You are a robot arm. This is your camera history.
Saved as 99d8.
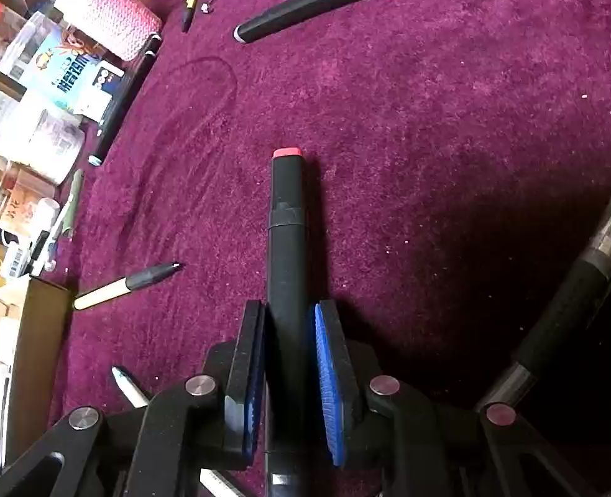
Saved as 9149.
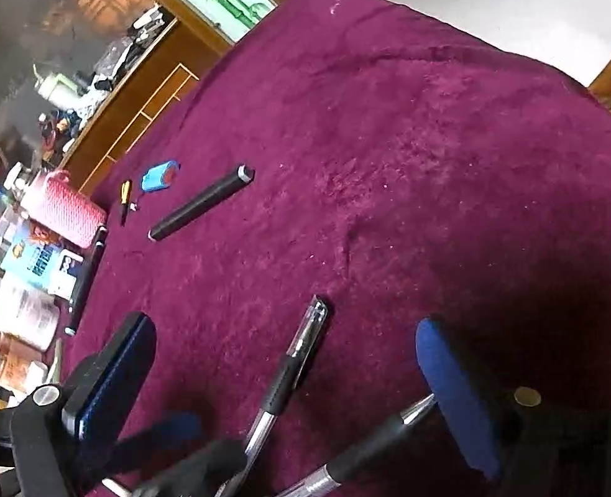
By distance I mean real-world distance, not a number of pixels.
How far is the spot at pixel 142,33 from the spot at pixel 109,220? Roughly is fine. ~0.78 meters
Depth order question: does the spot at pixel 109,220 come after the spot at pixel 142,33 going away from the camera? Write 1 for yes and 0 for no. 0
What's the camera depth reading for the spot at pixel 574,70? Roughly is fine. ~0.92 meters
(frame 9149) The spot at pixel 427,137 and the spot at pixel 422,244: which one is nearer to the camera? the spot at pixel 422,244
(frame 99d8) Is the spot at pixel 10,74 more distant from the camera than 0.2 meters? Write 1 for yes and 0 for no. 1
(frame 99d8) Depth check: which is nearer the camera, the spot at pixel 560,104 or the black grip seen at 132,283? the spot at pixel 560,104
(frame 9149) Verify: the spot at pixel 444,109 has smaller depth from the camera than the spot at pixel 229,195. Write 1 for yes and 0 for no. 1
